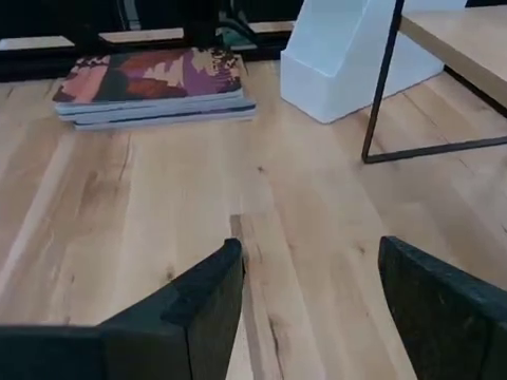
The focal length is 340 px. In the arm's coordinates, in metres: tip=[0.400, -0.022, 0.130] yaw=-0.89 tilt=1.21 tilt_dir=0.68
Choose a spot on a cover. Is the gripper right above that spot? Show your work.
Cover: pixel (180, 73)
Going straight down, the gripper lands: below the image
Error right in the image ≈ -0.143 m
Error up in the image ≈ 0.371 m
Image right, in the arm's axes = (cos(yaw), sin(yaw)) = (cos(-0.89), sin(-0.89)) = (0.629, -0.777)
Image up, in the arm's axes = (-sin(yaw), cos(yaw)) = (0.777, 0.629)
Move = error right * image right + error up * image up = -0.143 * (0.629, -0.777) + 0.371 * (0.777, 0.629) = (0.198, 0.344) m
Target = tip + move = (0.400, -0.022) + (0.198, 0.344) = (0.598, 0.322) m
Distance to move = sqrt(0.198^2 + 0.344^2) = 0.397 m
Lined up (within 0.02 m)? 0.397 >= 0.02, so no
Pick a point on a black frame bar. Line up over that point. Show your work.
Black frame bar: pixel (452, 147)
Going straight down, the gripper lands: below the image
Error right in the image ≈ 0.180 m
Error up in the image ≈ 0.249 m
Image right, in the arm's axes = (cos(yaw), sin(yaw)) = (cos(-0.89), sin(-0.89)) = (0.629, -0.777)
Image up, in the arm's axes = (-sin(yaw), cos(yaw)) = (0.777, 0.629)
Move = error right * image right + error up * image up = 0.180 * (0.629, -0.777) + 0.249 * (0.777, 0.629) = (0.307, 0.017) m
Target = tip + move = (0.400, -0.022) + (0.307, 0.017) = (0.707, -0.005) m
Distance to move = sqrt(0.307^2 + 0.017^2) = 0.307 m
Lined up before the move (within 0.02 m)? 0.307 >= 0.02, so no
